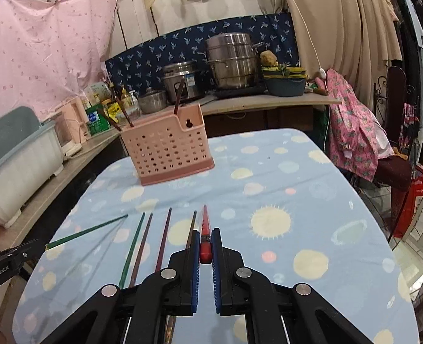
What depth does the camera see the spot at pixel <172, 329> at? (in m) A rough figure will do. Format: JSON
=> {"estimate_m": 0.16}
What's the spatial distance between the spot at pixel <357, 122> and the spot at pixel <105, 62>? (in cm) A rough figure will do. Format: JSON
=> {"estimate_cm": 178}
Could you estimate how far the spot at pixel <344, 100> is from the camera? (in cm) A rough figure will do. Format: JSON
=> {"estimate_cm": 81}
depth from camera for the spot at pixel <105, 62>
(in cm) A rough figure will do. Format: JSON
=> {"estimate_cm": 119}
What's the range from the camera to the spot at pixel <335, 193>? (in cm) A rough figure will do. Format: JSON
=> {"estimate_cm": 29}
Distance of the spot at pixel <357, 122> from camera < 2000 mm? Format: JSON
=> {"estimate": true}
